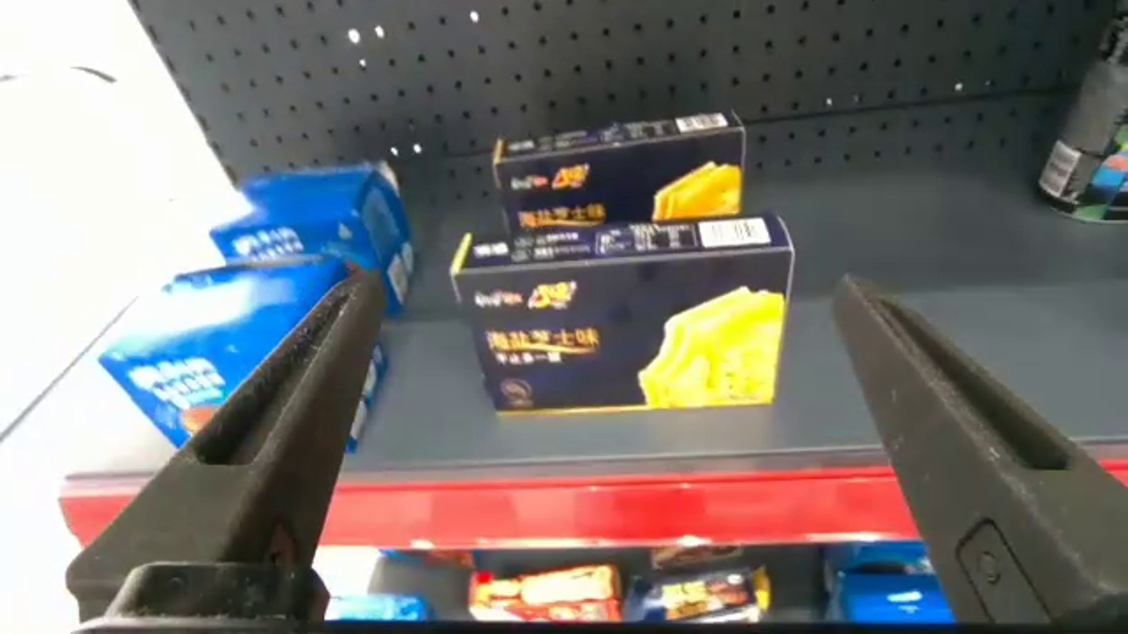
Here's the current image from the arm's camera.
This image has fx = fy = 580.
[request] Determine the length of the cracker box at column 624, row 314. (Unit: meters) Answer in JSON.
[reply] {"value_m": 0.16}
